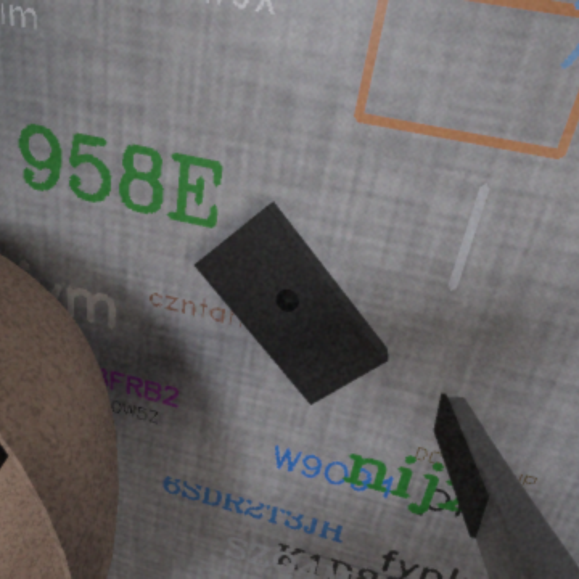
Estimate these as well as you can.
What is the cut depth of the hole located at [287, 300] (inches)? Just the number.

0.3

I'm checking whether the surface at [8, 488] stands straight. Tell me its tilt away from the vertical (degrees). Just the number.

42

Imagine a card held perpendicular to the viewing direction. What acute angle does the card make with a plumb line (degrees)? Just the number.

67

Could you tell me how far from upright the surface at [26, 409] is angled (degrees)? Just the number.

8

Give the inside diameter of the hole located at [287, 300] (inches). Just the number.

0.3

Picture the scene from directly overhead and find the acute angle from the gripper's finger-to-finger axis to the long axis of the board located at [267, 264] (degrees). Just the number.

52

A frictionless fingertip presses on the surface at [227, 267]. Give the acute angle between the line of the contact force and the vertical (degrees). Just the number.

0

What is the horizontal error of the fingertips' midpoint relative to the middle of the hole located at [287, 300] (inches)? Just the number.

0.4

